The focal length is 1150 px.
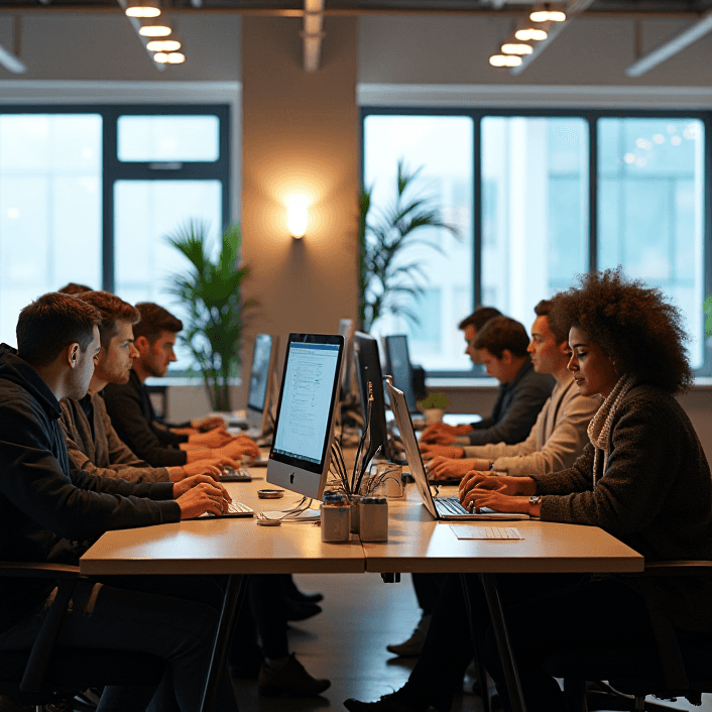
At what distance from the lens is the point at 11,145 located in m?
9.98

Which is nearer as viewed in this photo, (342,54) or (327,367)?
(327,367)

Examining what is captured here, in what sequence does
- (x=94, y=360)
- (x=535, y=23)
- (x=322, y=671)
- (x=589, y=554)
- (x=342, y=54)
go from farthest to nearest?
1. (x=342, y=54)
2. (x=535, y=23)
3. (x=322, y=671)
4. (x=94, y=360)
5. (x=589, y=554)

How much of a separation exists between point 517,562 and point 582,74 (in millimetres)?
7787

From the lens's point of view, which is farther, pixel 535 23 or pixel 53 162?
pixel 53 162

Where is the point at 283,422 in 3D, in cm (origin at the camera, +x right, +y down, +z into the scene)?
(-22, 20, 347)

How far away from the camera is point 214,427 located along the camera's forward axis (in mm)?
5765

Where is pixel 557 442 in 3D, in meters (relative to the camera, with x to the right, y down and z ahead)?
(0.67, 0.29, 3.82)

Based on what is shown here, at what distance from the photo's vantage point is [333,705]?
385 centimetres

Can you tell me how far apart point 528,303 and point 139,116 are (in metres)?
3.74

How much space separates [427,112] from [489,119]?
1.82 feet

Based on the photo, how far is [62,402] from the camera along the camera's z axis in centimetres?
346

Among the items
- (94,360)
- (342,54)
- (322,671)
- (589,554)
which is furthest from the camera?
(342,54)

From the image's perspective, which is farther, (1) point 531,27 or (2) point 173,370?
(2) point 173,370

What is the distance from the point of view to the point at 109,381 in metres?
3.72

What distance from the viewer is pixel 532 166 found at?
400 inches

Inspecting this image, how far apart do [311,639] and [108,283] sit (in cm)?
588

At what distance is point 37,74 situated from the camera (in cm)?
950

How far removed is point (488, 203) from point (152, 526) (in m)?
7.57

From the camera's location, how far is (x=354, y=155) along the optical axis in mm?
9082

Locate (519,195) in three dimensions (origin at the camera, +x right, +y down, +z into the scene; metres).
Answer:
(1.44, -1.42, 10.15)

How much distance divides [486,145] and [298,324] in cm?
248

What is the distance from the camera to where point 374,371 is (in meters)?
3.69
